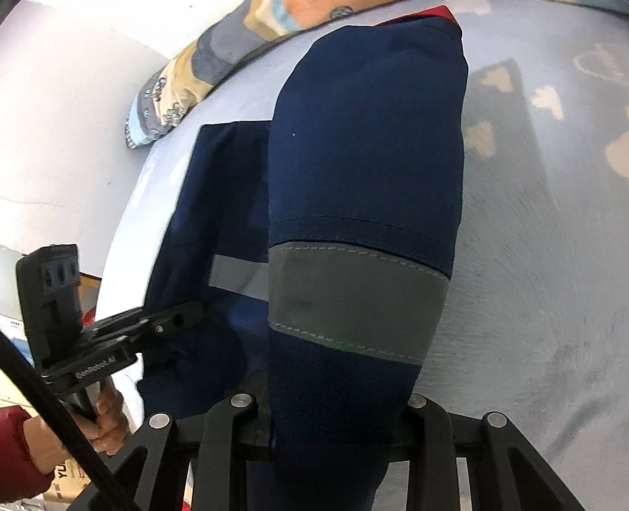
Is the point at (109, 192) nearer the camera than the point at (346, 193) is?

No.

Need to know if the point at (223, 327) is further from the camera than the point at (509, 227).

Yes.

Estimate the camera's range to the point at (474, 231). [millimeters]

Around 131 mm.

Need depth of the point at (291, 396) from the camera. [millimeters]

Around 74 mm.

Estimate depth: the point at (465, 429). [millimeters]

Around 64 mm.

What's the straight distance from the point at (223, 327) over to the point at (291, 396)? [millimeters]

Around 130 mm.

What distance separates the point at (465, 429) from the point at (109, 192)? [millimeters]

Around 1127 mm.

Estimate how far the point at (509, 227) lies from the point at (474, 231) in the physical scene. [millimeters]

Around 20 mm.

